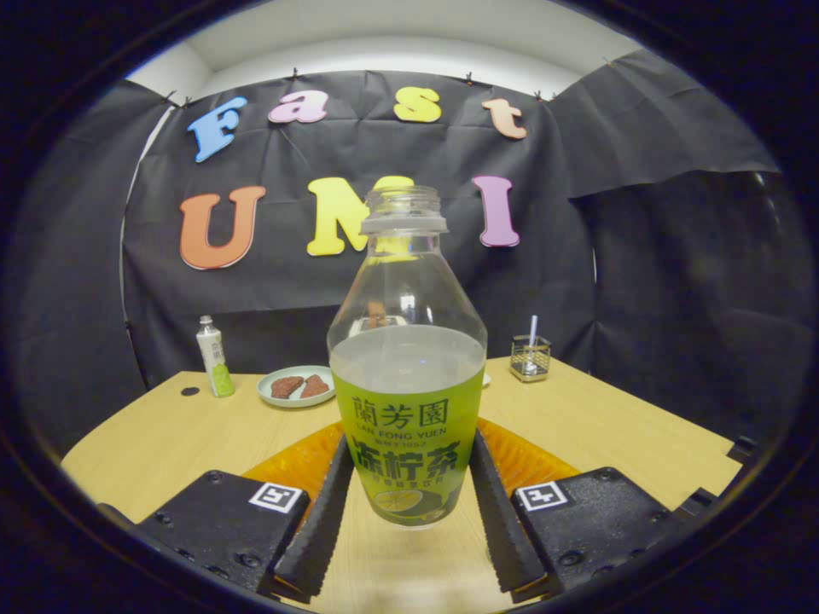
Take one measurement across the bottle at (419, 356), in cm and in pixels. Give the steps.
True size ≈ 5.6 cm
Opposite edges: (329, 356), (485, 356)
Size in the image = 485 - 329 = 156 px
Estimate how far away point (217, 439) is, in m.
0.322
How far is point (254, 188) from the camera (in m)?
0.678
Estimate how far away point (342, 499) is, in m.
0.083
